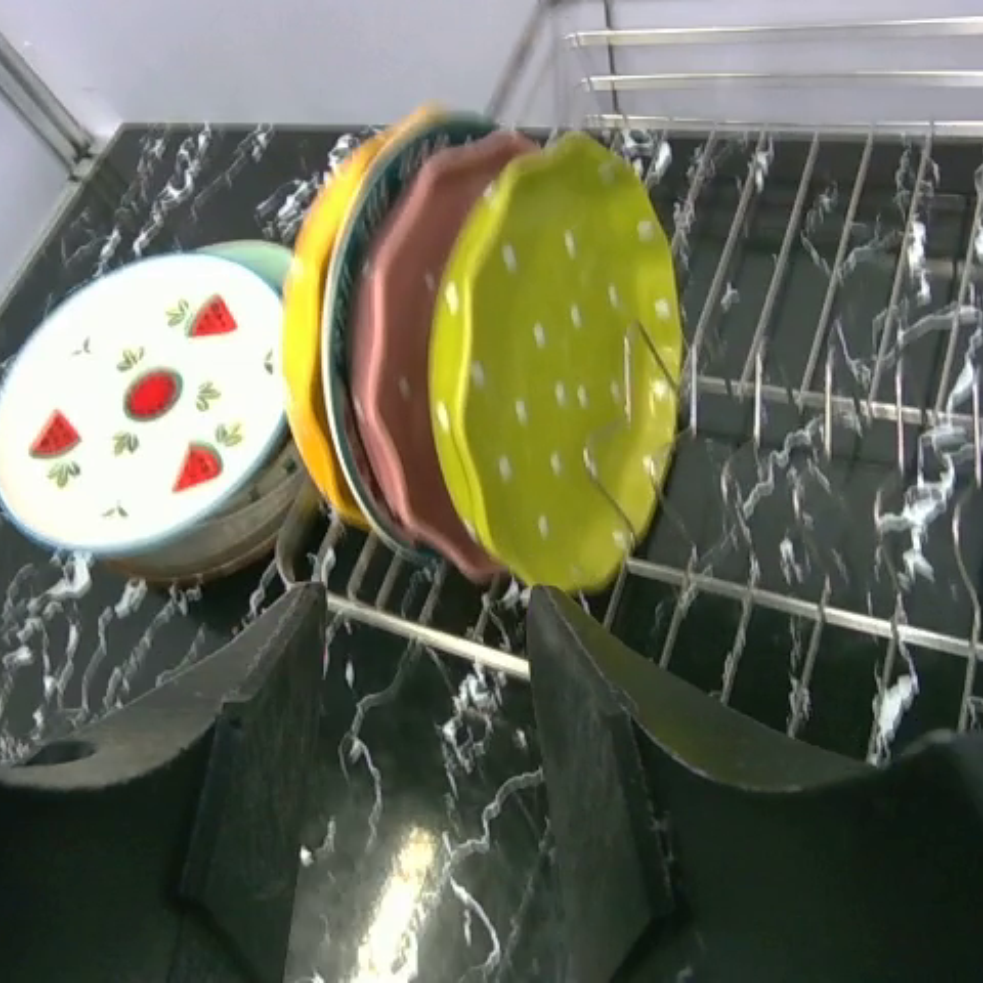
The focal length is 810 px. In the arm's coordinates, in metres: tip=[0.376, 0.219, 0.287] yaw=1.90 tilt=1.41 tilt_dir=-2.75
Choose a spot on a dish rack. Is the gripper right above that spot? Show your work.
Dish rack: pixel (873, 429)
Going straight down, the gripper lands at: (616, 817)
Offset right in the picture ≈ 0.153 m
Offset up in the picture ≈ 0.179 m
Picture right, in the arm's axes = (cos(yaw), sin(yaw)) = (cos(1.90), sin(1.90)) = (-0.323, 0.946)
Picture up, in the arm's axes = (-sin(yaw), cos(yaw)) = (-0.946, -0.323)
Move = offset right * picture right + offset up * picture up = 0.153 * (-0.323, 0.946) + 0.179 * (-0.946, -0.323) = (-0.219, 0.087) m
Goal = tip + move = (0.376, 0.219) + (-0.219, 0.087) = (0.157, 0.306) m
Distance to move = sqrt((-0.219)^2 + 0.087^2) = 0.236 m
Lined up (within 0.02 m)? 0.236 >= 0.02, so no
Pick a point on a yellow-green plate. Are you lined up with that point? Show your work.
Yellow-green plate: pixel (560, 265)
Going straight down, the gripper lands at: (616, 817)
Offset right in the picture ≈ 0.018 m (measured parallel to the ground, though from here the point appears left of the landing spot)
Offset up in the picture ≈ 0.202 m
Picture right, in the arm's axes = (cos(yaw), sin(yaw)) = (cos(1.90), sin(1.90)) = (-0.323, 0.946)
Picture up, in the arm's axes = (-sin(yaw), cos(yaw)) = (-0.946, -0.323)
Move = offset right * picture right + offset up * picture up = 0.018 * (-0.323, 0.946) + 0.202 * (-0.946, -0.323) = (-0.197, -0.048) m
Goal = tip + move = (0.376, 0.219) + (-0.197, -0.048) = (0.179, 0.171) m
Distance to move = sqrt((-0.197)^2 + (-0.048)^2) = 0.203 m
Lined up (within 0.02 m)? 0.203 >= 0.02, so no
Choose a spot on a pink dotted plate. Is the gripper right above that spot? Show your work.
Pink dotted plate: pixel (410, 254)
Going straight down, the gripper lands at: (616, 817)
Offset right in the picture ≈ -0.033 m
Offset up in the picture ≈ 0.179 m
Picture right, in the arm's axes = (cos(yaw), sin(yaw)) = (cos(1.90), sin(1.90)) = (-0.323, 0.946)
Picture up, in the arm's axes = (-sin(yaw), cos(yaw)) = (-0.946, -0.323)
Move = offset right * picture right + offset up * picture up = -0.033 * (-0.323, 0.946) + 0.179 * (-0.946, -0.323) = (-0.159, -0.089) m
Goal = tip + move = (0.376, 0.219) + (-0.159, -0.089) = (0.217, 0.130) m
Distance to move = sqrt((-0.159)^2 + (-0.089)^2) = 0.182 m
Lined up (within 0.02 m)? 0.182 >= 0.02, so no
